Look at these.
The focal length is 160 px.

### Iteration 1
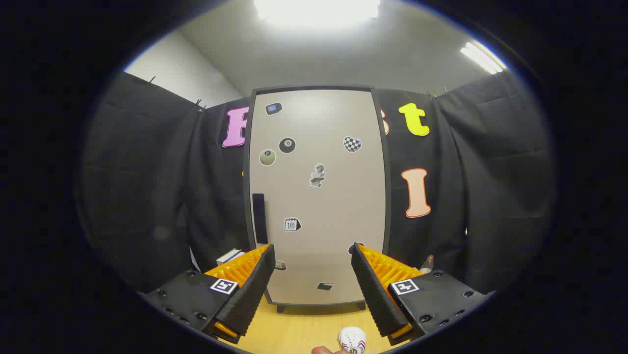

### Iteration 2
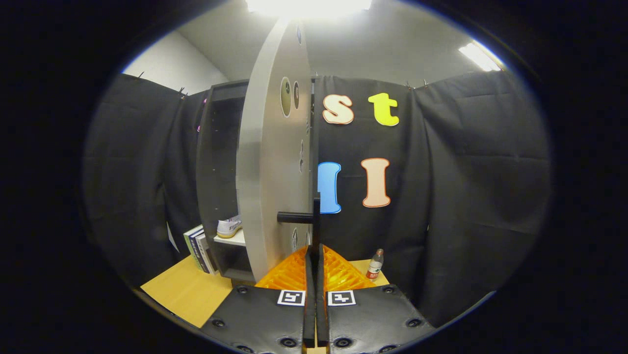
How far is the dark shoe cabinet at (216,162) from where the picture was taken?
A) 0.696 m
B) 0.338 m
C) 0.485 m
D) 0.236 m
C
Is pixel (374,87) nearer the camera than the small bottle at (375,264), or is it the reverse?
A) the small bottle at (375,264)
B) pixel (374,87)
A
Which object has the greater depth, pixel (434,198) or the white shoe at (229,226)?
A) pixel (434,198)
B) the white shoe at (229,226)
A
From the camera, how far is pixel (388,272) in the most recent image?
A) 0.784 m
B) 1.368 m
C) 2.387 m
A
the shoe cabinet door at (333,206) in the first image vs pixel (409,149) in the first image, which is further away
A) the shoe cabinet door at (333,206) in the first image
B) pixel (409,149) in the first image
B
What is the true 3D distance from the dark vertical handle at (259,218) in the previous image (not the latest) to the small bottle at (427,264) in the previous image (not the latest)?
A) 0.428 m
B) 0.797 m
B
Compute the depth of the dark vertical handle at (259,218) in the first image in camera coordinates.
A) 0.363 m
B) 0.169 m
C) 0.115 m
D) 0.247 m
A
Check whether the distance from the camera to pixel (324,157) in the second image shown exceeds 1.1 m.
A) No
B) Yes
A
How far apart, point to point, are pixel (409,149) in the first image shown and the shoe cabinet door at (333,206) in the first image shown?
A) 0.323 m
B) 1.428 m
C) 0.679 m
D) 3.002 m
C
